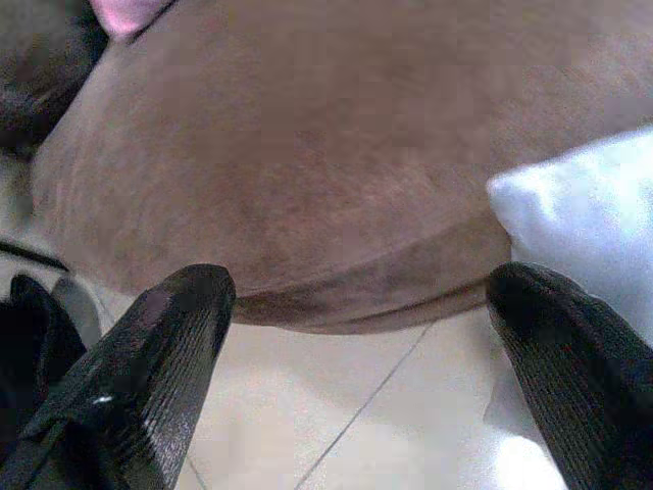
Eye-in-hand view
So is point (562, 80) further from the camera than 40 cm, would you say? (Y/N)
N

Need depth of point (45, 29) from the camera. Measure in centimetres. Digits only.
43.8

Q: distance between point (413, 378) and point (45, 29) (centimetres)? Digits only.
59.4

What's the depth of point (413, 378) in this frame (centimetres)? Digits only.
56.4

